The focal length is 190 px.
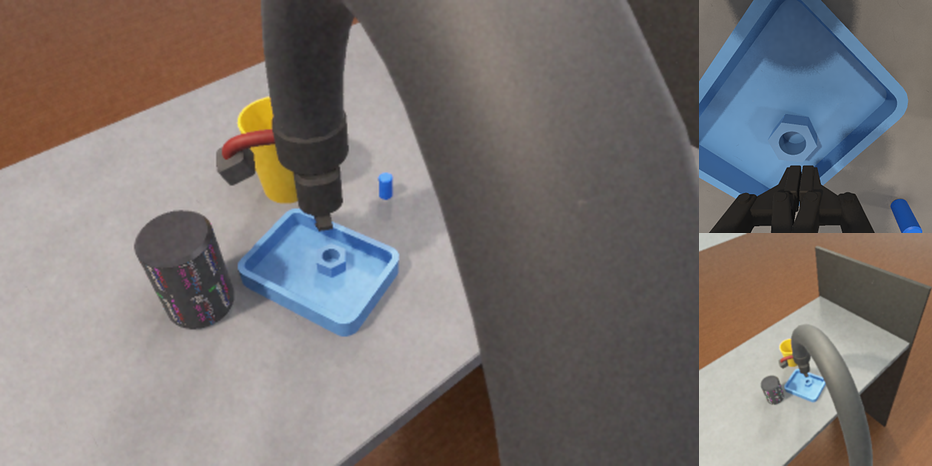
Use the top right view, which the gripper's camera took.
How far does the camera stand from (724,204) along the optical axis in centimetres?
19.2

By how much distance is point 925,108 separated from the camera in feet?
0.485

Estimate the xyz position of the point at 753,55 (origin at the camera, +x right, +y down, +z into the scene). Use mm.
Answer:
(-43, -43, 132)

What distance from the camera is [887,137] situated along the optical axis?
6.27 inches

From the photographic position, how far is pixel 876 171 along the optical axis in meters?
0.173

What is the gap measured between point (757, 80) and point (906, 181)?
0.164 m

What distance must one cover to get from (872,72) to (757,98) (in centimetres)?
8.7

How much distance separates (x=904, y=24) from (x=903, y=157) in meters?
0.112

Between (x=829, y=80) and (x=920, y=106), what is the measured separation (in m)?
0.078

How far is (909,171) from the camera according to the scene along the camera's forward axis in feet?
0.566

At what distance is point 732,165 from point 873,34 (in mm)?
158

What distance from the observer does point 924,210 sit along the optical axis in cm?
19.2

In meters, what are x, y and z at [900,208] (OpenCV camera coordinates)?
(0.082, 0.088, 0.174)

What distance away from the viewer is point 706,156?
0.518 feet

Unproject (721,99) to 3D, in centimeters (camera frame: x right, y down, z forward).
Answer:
(-7.2, -1.3, 14.6)

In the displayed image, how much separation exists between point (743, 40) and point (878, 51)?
3.54 inches

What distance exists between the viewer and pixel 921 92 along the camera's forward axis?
143 millimetres

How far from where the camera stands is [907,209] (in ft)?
0.567
